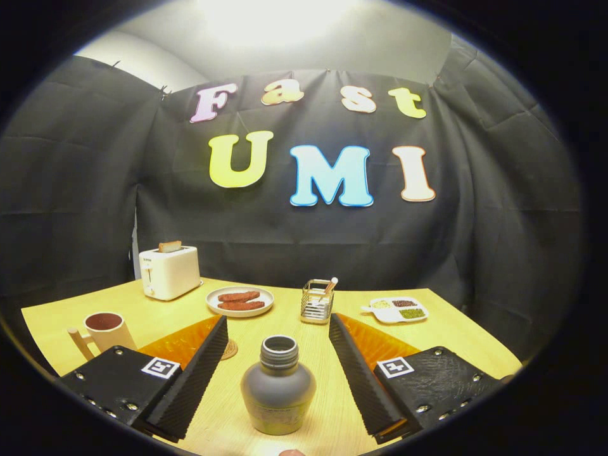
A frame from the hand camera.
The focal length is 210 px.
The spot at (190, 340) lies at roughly 3.5 in from the camera.
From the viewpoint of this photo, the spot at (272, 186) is 32.3 in away.
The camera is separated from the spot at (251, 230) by 32.8 in.
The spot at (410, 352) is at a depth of 3.2 in.
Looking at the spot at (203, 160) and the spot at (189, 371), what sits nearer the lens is the spot at (189, 371).
